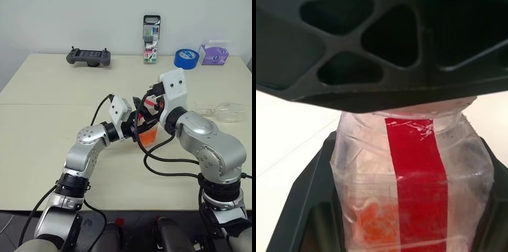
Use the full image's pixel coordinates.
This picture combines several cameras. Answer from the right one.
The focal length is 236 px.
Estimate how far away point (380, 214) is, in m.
0.061
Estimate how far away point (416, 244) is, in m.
0.063
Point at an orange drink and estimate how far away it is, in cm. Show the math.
Position in the image: (374, 226)
Edge pixels: (337, 190), (493, 172)
Span in the image = √((493 − 337)² + (190 − 172)²) = 157 px
Physical span ≈ 4.2 cm
Distance from the camera = focal length × physical span ÷ span in the image = 236 × 4.2 ÷ 157 = 6.3 cm
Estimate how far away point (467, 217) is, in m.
0.061
